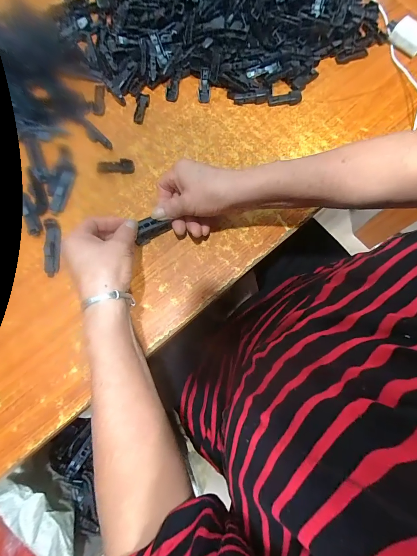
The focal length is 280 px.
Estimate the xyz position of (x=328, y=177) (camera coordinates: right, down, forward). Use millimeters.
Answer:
(122, -102, 285)

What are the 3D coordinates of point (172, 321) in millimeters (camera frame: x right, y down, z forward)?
(-45, 55, 355)

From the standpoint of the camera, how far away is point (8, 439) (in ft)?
1.045

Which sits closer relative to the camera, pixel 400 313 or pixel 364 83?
pixel 400 313

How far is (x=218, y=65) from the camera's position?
431 mm

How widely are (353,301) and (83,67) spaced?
51.7cm

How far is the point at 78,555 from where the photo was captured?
0.433 m

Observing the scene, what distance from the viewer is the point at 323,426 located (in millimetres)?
155

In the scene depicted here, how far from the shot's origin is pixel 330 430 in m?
0.150

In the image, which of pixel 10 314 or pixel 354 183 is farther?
pixel 10 314

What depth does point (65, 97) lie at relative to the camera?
42.9cm

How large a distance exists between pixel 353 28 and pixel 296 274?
1.349ft

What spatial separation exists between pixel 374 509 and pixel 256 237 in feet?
1.011

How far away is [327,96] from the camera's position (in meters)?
0.445

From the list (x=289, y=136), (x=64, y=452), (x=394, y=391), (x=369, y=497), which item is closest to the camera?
(x=369, y=497)

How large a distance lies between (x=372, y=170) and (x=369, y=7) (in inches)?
16.75

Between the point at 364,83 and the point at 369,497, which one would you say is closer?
the point at 369,497

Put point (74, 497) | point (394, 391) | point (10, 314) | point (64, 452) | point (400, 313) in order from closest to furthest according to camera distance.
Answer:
point (394, 391) → point (400, 313) → point (10, 314) → point (74, 497) → point (64, 452)

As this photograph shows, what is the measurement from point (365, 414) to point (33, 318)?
0.371m

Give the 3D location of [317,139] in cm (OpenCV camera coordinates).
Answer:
(16.5, -21.0, 42.5)

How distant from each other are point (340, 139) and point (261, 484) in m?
0.453

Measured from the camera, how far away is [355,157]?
277mm

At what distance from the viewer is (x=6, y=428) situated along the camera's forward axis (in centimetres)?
32.1
